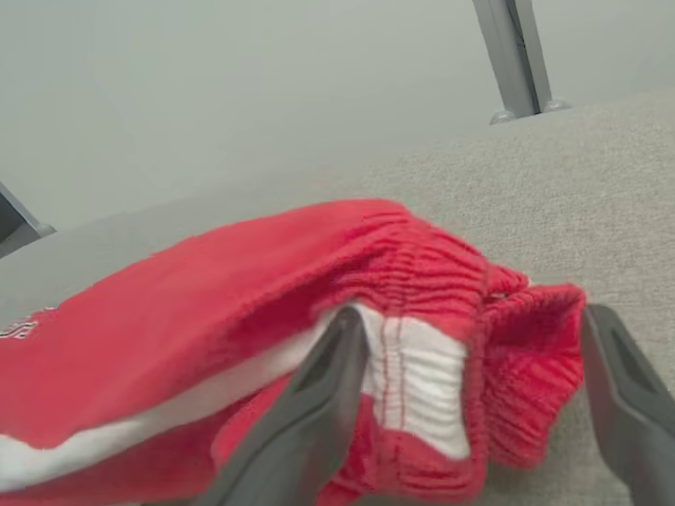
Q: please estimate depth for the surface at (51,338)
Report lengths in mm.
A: 220 mm
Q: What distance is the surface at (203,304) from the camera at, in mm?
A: 142 mm
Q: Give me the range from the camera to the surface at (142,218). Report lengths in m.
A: 0.521 m
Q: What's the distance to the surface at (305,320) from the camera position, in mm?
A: 132 mm
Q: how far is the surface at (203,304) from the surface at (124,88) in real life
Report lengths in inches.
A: 34.2 in
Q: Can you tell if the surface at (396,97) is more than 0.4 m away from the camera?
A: yes
